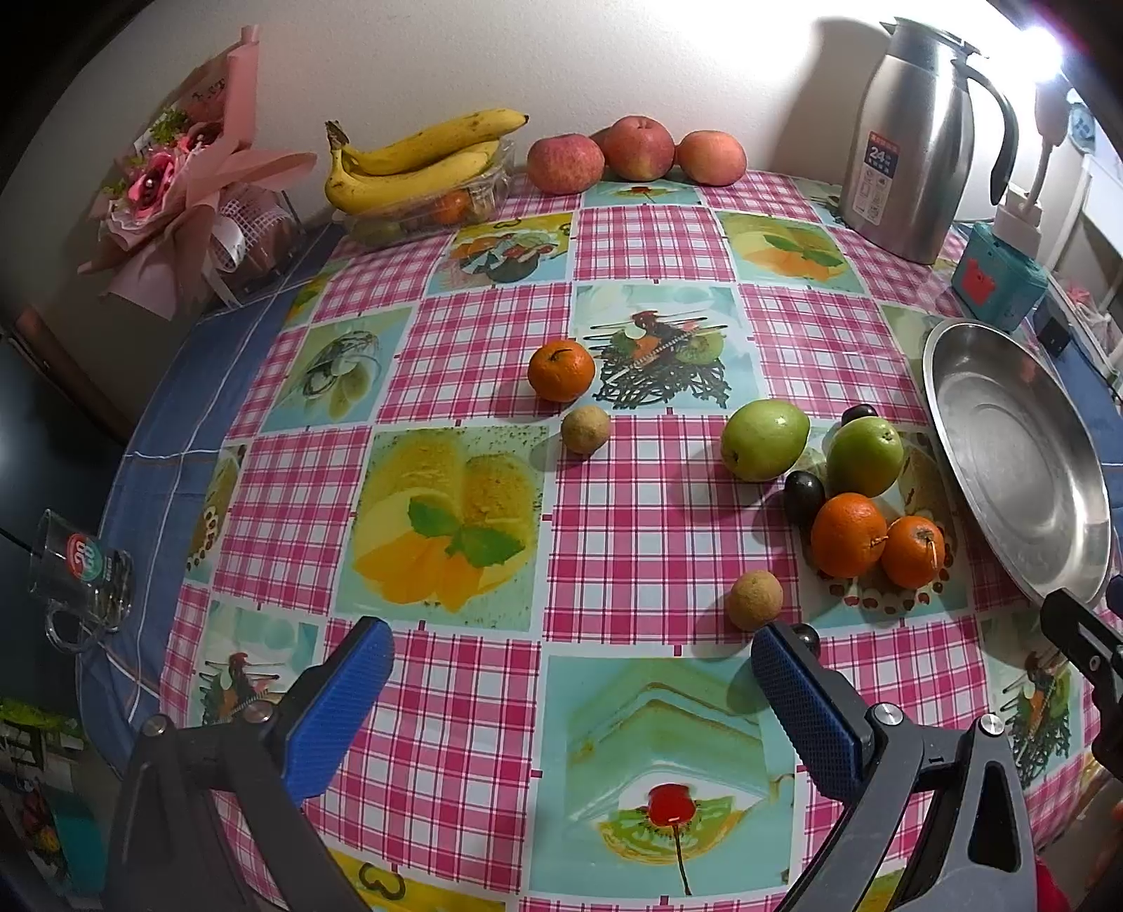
Q1. Suppose the lone orange seen at <561, 370> and the brown fruit seen at <754, 599> swapped positions. From the camera's view, which side of the brown fruit seen at <754, 599> would the lone orange seen at <561, 370> sit on, left or right?
a: left
b: right
A1. b

Q2. Filling the blank in 'the lone orange seen at <561, 370> is to the ___ of the brown fruit seen at <754, 599>', which word makes it true, left or right?
a: left
b: right
A2. a

